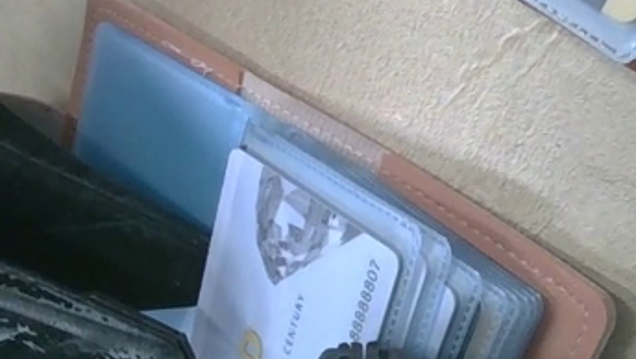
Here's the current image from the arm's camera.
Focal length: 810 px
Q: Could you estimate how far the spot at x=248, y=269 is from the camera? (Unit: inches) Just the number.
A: 7.1
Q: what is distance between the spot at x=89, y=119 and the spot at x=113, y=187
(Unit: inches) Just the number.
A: 1.2
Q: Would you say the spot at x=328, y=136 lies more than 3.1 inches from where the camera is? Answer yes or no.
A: Yes.
